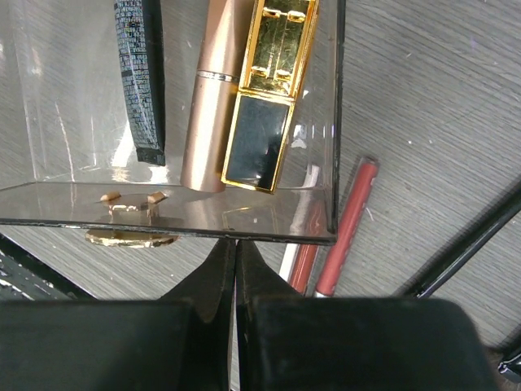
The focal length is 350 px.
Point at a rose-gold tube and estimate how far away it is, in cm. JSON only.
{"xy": [223, 24], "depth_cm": 13.3}
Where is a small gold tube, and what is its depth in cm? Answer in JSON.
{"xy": [285, 18], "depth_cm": 12.6}
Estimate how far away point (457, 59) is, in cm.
20.2
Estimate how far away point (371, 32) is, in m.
0.209
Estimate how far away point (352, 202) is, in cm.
22.1
